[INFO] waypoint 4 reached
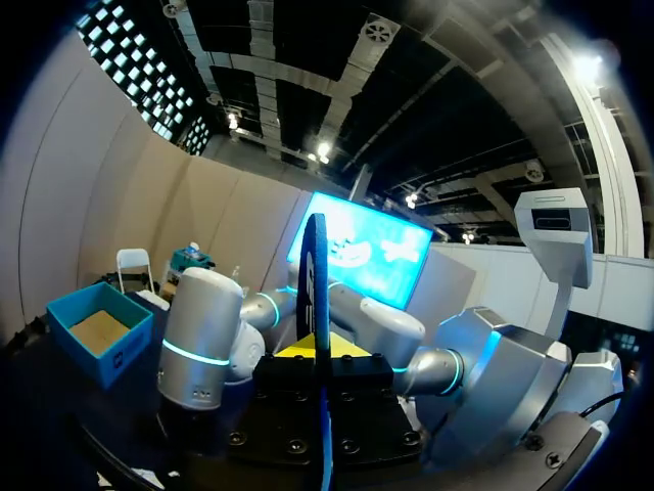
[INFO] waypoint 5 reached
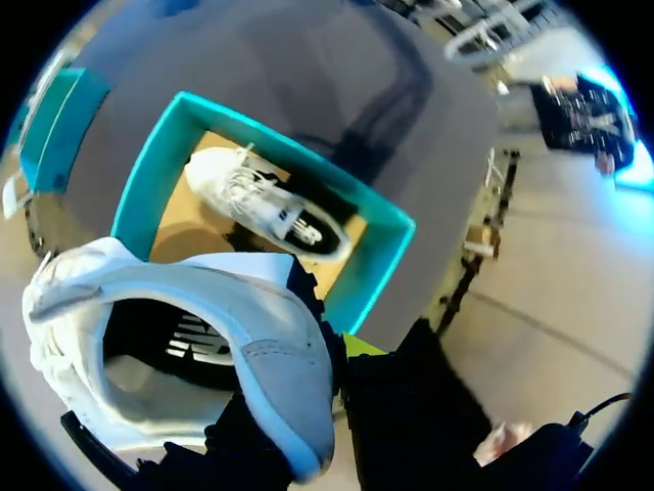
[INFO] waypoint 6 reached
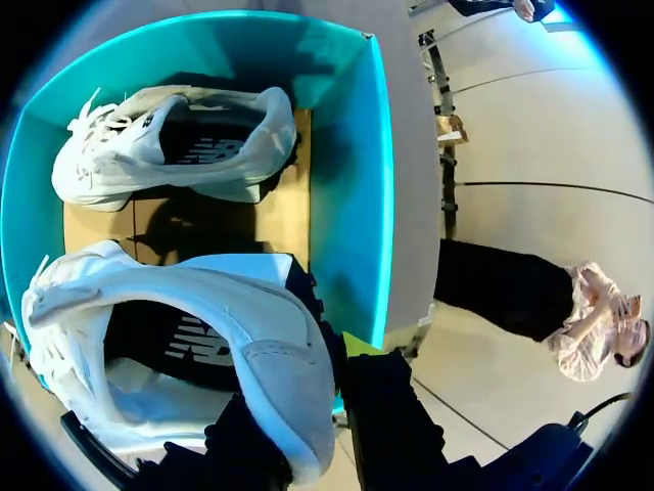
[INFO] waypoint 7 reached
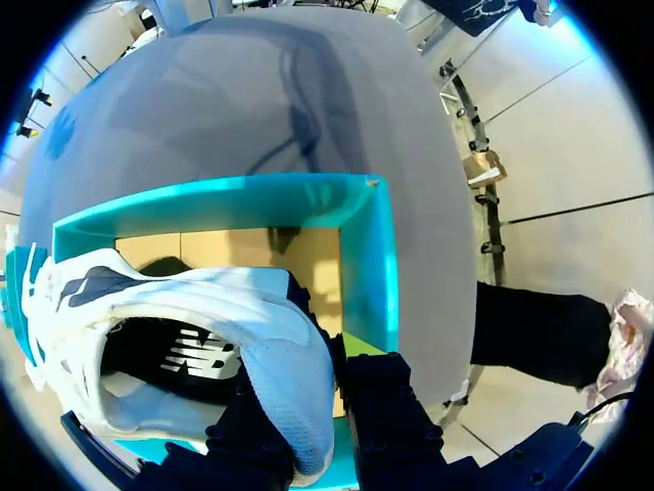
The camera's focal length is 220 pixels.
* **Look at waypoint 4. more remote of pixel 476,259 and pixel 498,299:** Pixel 476,259
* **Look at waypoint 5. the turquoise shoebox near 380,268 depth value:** 0.29 m
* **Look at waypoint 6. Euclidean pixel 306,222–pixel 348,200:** 0.09 m
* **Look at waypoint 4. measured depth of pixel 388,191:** 7.40 m
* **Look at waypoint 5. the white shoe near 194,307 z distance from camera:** 0.07 m
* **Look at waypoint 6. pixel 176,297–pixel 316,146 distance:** 0.21 m
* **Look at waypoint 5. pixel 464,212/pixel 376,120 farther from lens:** Pixel 464,212
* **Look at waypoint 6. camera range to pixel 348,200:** 0.16 m
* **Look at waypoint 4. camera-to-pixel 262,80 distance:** 4.17 m
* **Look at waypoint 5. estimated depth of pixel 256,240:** 0.36 m
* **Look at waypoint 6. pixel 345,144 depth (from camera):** 0.16 m
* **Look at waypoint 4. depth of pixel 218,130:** 6.91 m
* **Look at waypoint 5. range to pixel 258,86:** 0.32 m
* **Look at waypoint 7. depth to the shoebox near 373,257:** 0.15 m
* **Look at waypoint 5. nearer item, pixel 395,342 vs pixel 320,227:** Pixel 320,227
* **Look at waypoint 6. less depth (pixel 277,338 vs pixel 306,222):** Pixel 277,338
